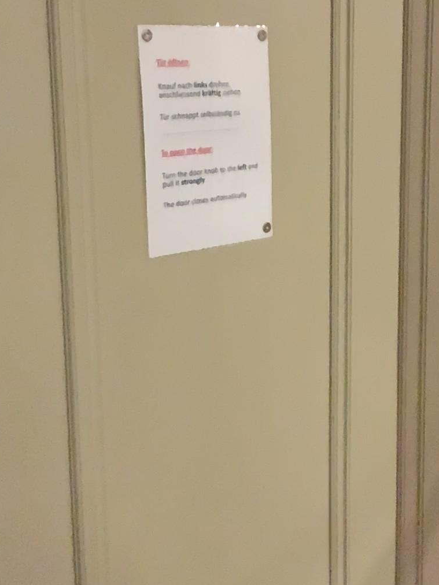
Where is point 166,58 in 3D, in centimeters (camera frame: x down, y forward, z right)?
(-30, 116, -7)

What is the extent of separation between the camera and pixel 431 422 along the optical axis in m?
1.59

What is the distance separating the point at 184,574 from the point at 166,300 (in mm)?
401

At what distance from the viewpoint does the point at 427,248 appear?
149 centimetres

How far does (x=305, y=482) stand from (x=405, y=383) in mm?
230

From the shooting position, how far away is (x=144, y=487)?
127 cm

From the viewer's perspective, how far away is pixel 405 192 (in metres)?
1.41

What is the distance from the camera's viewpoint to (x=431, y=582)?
5.51 feet

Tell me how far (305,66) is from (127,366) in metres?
0.49

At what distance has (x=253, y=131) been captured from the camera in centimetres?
126

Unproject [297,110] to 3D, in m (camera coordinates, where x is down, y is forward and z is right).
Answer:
(-0.26, 1.31, 0.11)

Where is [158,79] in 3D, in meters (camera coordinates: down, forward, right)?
(-0.27, 1.16, -0.08)

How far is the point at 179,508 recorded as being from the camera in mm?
1314

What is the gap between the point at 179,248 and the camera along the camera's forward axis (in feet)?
4.03

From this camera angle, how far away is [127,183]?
1171 millimetres
